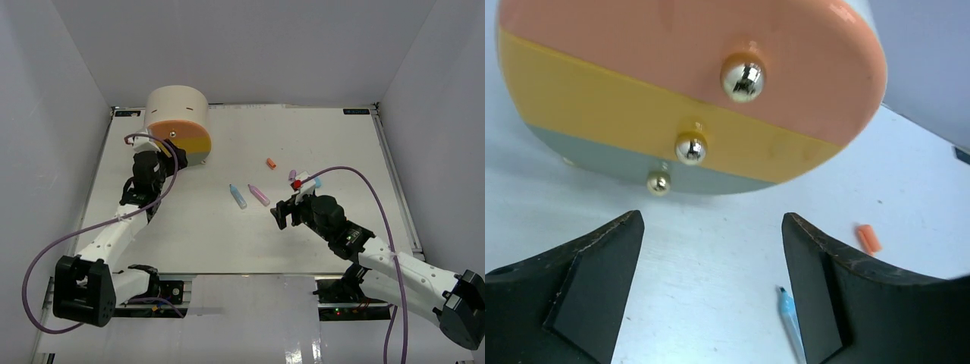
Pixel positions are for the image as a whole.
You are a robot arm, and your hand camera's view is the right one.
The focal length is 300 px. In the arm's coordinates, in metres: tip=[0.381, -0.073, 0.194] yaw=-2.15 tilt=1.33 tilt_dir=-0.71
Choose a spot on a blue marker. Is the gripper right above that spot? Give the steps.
Blue marker: at (788, 314)
Spot straight below the gripper: (634, 265)
Error right in the image ~ 0.178 m
Error up in the image ~ -0.044 m
Image right, in the arm's axes = (cos(yaw), sin(yaw)) = (cos(-2.15), sin(-2.15)) = (-0.547, -0.837)
Image up, in the arm's axes = (-sin(yaw), cos(yaw)) = (0.837, -0.547)
Move = error right * image right + error up * image up = 0.178 * (-0.547, -0.837) + (-0.044) * (0.837, -0.547) = (-0.134, -0.125) m
New position = tip + move = (0.381, -0.073) + (-0.134, -0.125) = (0.247, -0.198) m
Distance to move = sqrt((-0.134)**2 + (-0.125)**2) = 0.183 m
Lined up (within 0.02 m)? 0.183 >= 0.02, so no
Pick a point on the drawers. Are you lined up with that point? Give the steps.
Drawers: at (705, 113)
Spot straight below the gripper: (634, 265)
Error right in the image ~ -0.003 m
Error up in the image ~ 0.066 m
Image right, in the arm's axes = (cos(yaw), sin(yaw)) = (cos(-2.15), sin(-2.15)) = (-0.547, -0.837)
Image up, in the arm's axes = (-sin(yaw), cos(yaw)) = (0.837, -0.547)
Move = error right * image right + error up * image up = -0.003 * (-0.547, -0.837) + 0.066 * (0.837, -0.547) = (0.057, -0.034) m
New position = tip + move = (0.381, -0.073) + (0.057, -0.034) = (0.438, -0.107) m
Distance to move = sqrt(0.057**2 + (-0.034)**2) = 0.066 m
Lined up (within 0.02 m)? 0.066 >= 0.02, so no
